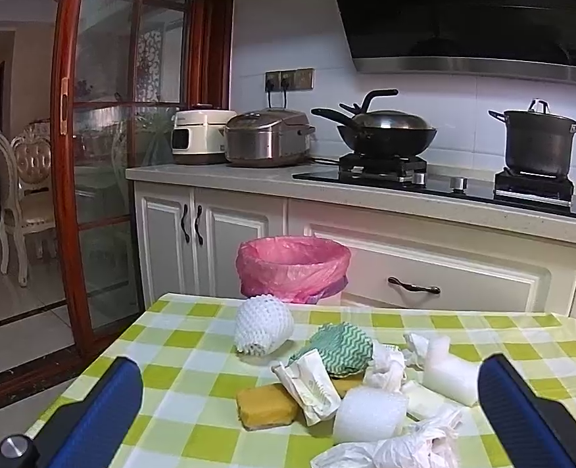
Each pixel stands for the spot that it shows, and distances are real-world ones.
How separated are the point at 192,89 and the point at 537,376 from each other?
5.967 ft

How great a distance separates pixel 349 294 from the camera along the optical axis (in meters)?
1.020

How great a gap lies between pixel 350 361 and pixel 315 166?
107.2cm

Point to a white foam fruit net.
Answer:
[264,325]

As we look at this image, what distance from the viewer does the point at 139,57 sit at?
63.74 inches

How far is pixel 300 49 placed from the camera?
1623 millimetres

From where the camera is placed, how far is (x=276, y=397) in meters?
0.451

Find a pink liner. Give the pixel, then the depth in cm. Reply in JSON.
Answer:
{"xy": [293, 268], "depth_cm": 79.4}

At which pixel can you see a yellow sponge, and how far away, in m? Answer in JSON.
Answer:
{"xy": [267, 406], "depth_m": 0.437}

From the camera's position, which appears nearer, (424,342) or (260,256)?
(424,342)

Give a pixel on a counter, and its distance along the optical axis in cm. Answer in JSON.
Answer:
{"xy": [444, 202], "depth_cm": 80.2}

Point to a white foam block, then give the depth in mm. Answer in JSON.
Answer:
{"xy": [451, 373], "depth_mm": 483}

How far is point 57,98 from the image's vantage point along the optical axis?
1319 mm

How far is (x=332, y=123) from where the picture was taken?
160.5 centimetres

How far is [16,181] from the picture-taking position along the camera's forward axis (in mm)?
2240

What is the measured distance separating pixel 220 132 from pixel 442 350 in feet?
4.287

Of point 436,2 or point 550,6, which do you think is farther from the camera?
point 436,2

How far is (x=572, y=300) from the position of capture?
68.3 cm

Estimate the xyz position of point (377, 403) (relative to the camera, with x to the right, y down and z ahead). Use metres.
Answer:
(0.094, 0.181, 0.399)

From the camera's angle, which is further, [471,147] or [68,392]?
[471,147]

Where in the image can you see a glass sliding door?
(102, 130)

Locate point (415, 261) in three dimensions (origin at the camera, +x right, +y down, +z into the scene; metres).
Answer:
(0.291, 0.061, 0.892)

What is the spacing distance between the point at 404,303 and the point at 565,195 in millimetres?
488
